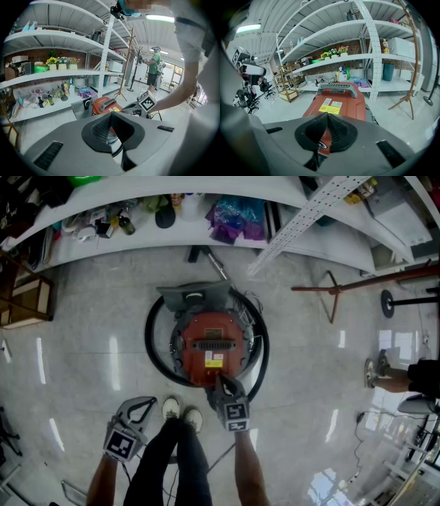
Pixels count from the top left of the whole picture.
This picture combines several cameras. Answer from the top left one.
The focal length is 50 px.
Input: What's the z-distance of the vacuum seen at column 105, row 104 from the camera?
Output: 0.32 meters
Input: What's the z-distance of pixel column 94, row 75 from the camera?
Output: 1.14 meters
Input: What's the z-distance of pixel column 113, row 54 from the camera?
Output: 0.94 meters
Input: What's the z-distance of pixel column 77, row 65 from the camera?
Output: 1.04 meters
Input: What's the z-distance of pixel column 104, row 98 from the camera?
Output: 0.42 meters
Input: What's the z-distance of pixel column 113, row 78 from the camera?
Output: 2.26 meters
